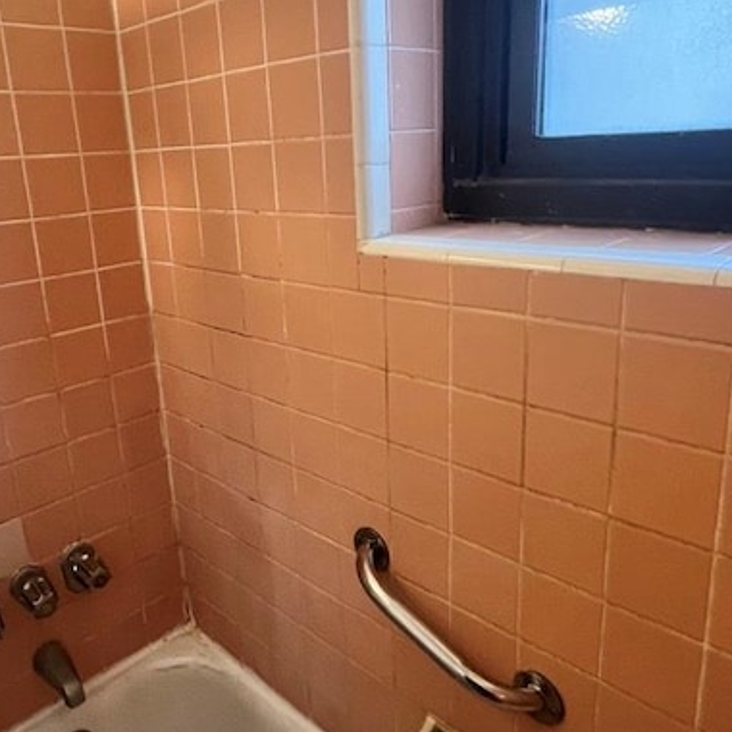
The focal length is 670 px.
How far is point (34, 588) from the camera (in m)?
1.243
